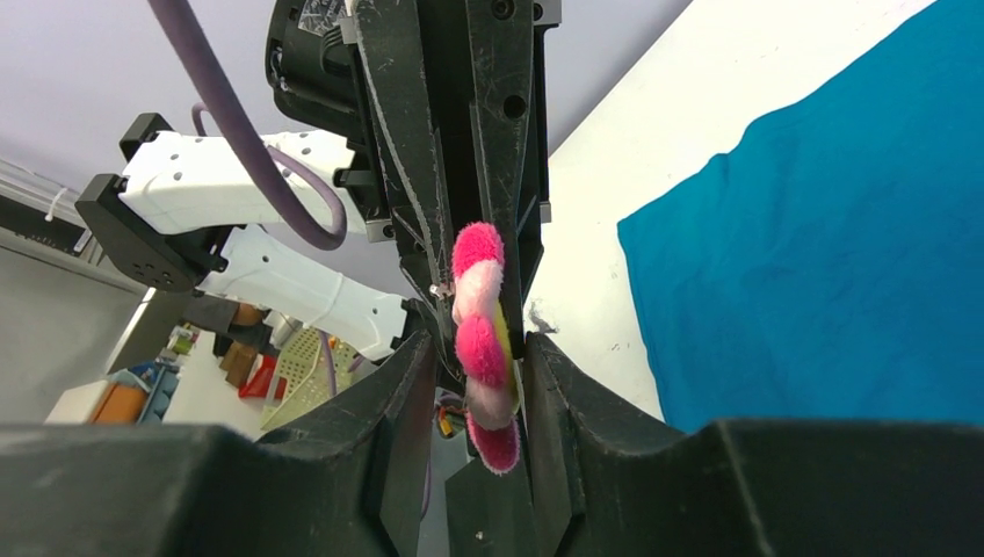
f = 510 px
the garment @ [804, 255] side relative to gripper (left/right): right
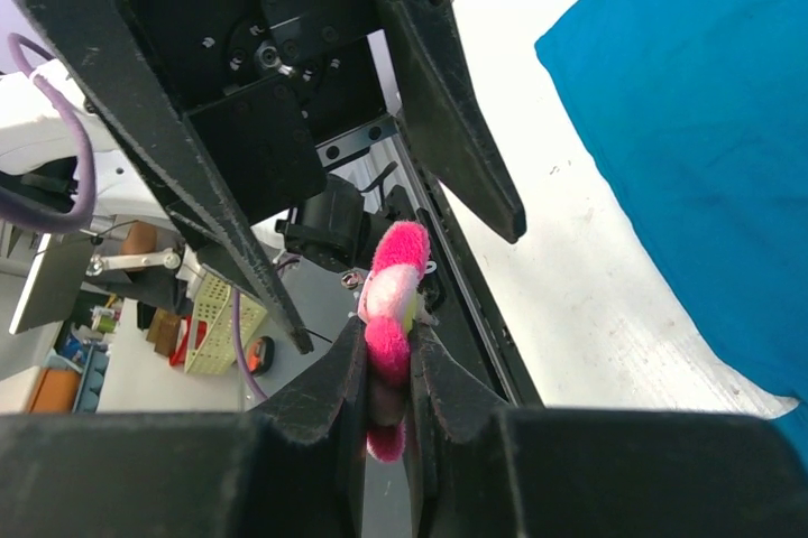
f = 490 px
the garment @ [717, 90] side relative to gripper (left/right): right
